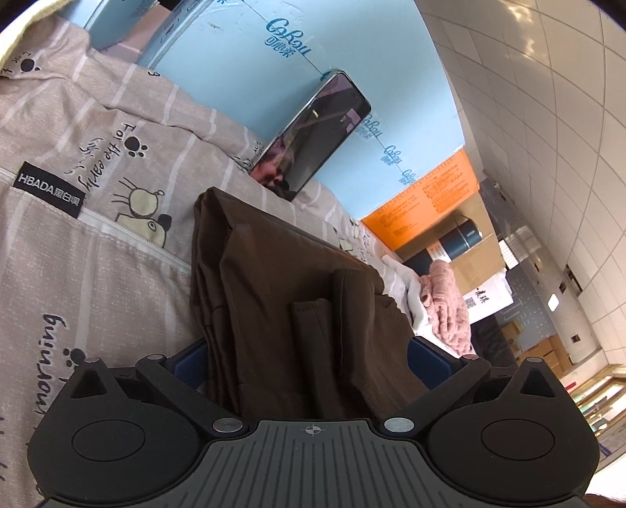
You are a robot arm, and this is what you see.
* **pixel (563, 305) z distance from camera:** 3.98 m.
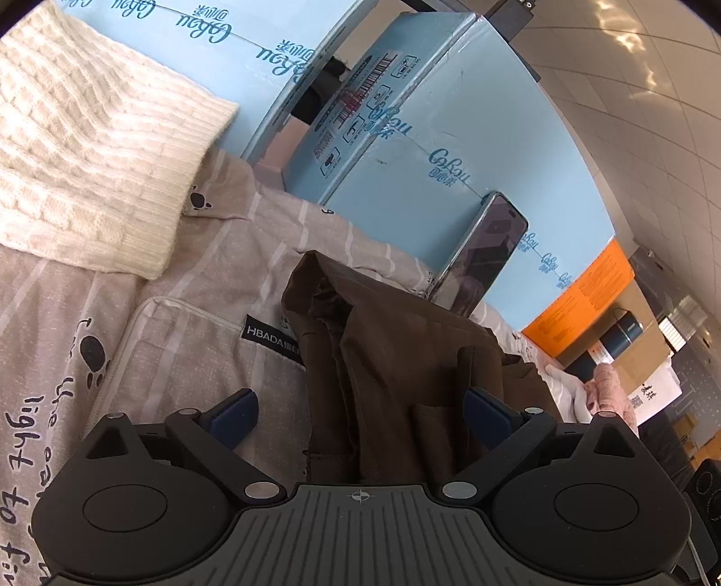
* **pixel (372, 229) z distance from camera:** 0.33 m.
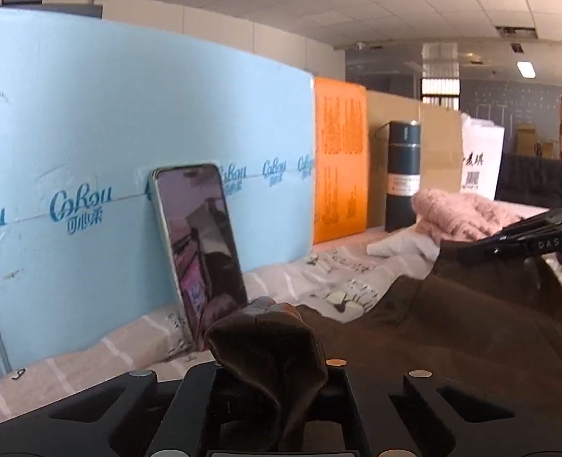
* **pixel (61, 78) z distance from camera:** 0.22 m.
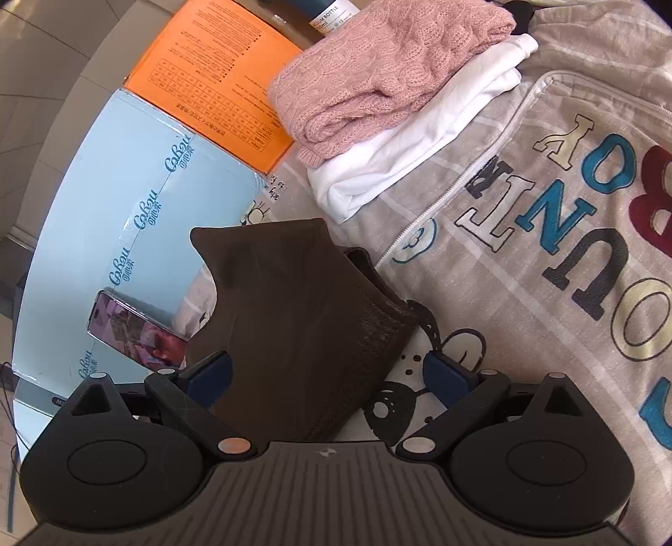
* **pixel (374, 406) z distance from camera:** 0.14 m.
